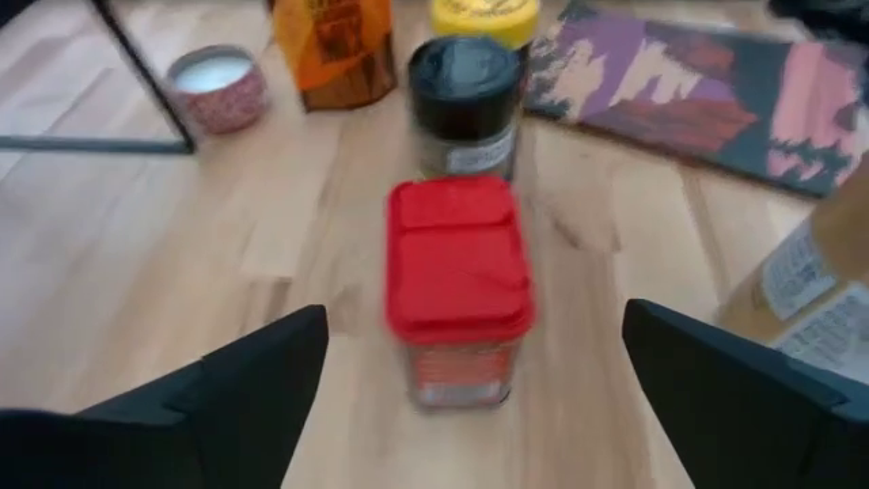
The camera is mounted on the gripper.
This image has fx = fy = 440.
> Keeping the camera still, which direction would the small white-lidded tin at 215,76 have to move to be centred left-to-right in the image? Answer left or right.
right
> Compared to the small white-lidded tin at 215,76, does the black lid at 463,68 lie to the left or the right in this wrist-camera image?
right
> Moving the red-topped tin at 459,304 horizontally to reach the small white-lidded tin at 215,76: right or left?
left
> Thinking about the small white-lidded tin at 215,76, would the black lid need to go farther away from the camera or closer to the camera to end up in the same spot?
farther
